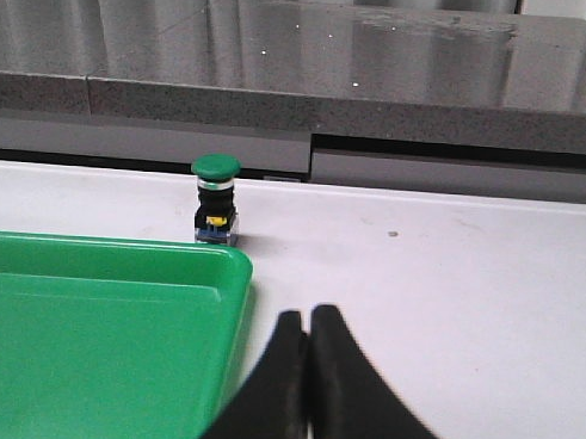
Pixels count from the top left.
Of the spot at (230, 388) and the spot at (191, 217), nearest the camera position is the spot at (230, 388).
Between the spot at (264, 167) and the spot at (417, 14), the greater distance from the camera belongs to the spot at (417, 14).
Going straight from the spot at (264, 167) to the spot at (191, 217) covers 10.9cm.
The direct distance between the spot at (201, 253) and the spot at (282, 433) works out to 37.2cm.
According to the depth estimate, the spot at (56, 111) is 60.4cm from the camera.
